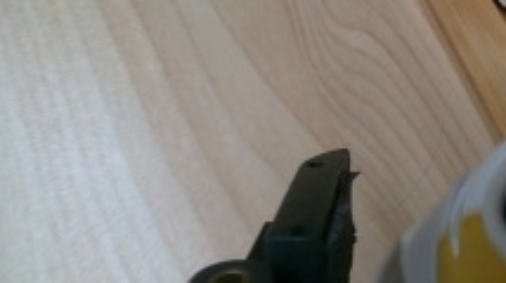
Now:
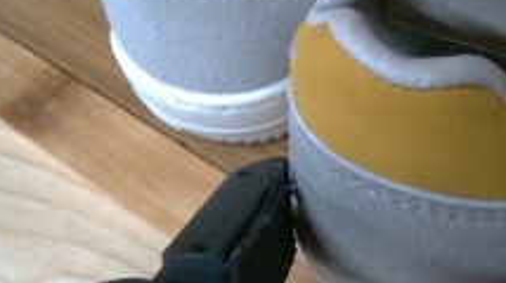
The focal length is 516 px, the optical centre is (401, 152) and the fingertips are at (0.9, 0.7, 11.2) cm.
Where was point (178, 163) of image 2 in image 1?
[481, 4]
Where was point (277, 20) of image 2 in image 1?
out of view
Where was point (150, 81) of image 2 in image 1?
out of view
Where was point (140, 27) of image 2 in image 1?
out of view
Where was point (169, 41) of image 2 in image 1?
out of view
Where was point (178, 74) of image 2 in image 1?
out of view
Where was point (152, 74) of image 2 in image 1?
out of view
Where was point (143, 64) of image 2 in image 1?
out of view
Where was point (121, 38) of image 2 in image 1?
out of view
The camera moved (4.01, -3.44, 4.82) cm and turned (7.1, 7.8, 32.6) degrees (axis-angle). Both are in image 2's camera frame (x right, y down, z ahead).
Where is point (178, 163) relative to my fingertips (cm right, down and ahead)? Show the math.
In image 1: (481, 4)
Lens distortion: small
Corrected for the turn = (481, 4) rotated by (-7.1, -7.8, -32.6) degrees = (341, 68)
Parallax in x = 341 − 178 = 163 px
Pixels from centre = 341 − 401 = -60 px
Depth = (focal length × move right − pixels from centre × move ahead) ÷ parallax = (516 × 4.01 − (-60) × 4.82) ÷ 163 = (2069.16 − (-289.2)) ÷ 163 = 2358.36 ÷ 163 = 14.5 cm
Right of the camera = (x − centre x) × depth ÷ focal length = (178 − 401) × 14.5 ÷ 516 = -6.3 cm
Down from the camera = (y − centre y) × depth ÷ focal length = (163 − 152) × 14.5 ÷ 516 = 0.3 cm
From the fingertips = (right, down, depth) − fingertips = (-6.3, 0.3, 14.5) − (0.9, 0.7, 11.2) = (-7.2, -0.4, 3.3) cm
Between the fingers? no
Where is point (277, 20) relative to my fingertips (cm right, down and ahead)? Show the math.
In image 1: out of view, so can't triangulate
Estimated depth ≈ 11.8 cm
Right of the camera = (x − centre x) × depth ÷ focal length = (277 − 401) × 11.8 ÷ 516 = -2.8 cm
Down from the camera = (y − centre y) × depth ÷ focal length = (20 − 152) × 11.8 ÷ 516 = -3.0 cm
From the fingertips = (right, down, depth) − fingertips = (-2.8, -3.0, 11.8) − (0.9, 0.7, 11.2) = (-3.7, -3.7, 0.6) cm
Between the fingers? no
